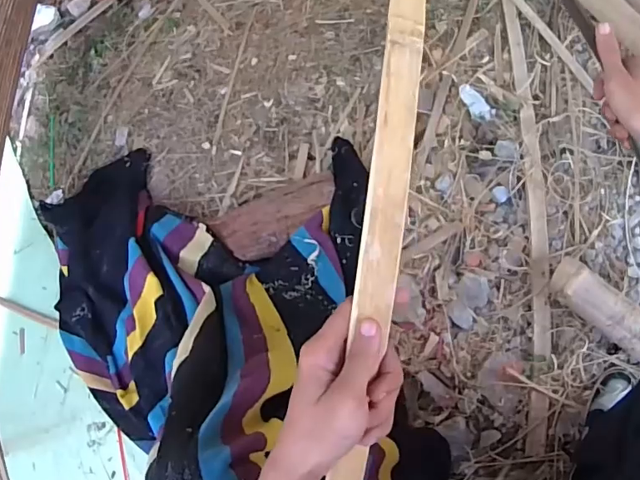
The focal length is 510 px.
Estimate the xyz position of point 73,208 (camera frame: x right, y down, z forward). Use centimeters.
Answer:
(-56.7, -5.5, 108.2)

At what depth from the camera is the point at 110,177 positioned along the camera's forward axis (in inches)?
45.31

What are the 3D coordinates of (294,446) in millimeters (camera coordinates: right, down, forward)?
(-16, 135, 311)

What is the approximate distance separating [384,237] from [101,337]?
91.5 centimetres

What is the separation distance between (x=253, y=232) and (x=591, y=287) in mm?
607

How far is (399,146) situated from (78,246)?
3.155ft

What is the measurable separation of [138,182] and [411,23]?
3.013 feet

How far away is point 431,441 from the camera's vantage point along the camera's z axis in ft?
2.510

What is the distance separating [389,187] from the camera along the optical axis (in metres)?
0.329

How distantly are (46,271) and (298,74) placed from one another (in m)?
0.815

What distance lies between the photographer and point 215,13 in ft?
4.101

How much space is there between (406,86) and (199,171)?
86.9 cm

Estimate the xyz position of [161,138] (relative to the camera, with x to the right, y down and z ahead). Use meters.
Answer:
(-0.385, -0.237, 1.179)

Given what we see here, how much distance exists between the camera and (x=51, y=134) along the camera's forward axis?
1.325 m

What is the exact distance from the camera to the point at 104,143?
48.45 inches

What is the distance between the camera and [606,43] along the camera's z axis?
35.5cm

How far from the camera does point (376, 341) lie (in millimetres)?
321

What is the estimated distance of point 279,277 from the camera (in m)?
0.917
